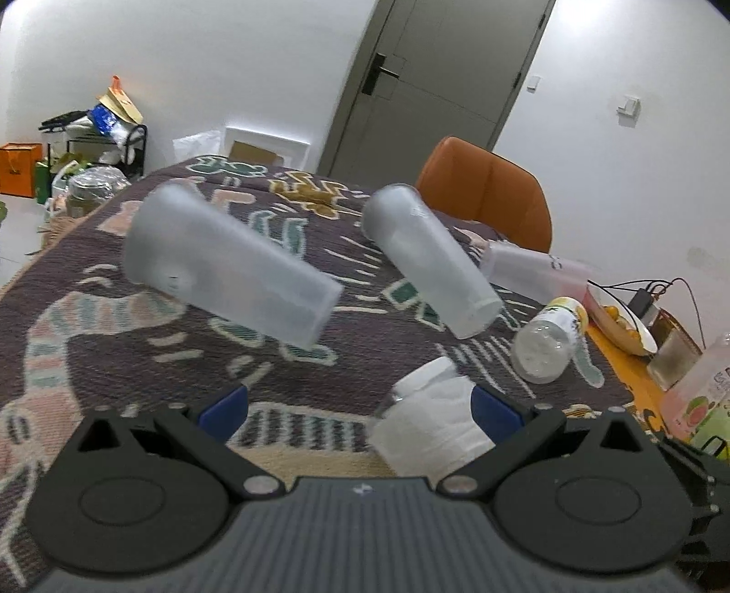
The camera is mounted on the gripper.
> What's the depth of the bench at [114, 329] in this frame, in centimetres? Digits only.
18.7
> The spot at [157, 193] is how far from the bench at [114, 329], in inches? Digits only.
3.8
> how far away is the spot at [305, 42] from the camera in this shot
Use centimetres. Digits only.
123.5
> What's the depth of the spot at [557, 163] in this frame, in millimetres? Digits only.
1163
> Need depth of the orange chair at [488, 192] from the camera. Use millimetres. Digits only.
872
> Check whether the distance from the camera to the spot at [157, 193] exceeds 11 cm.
Yes.
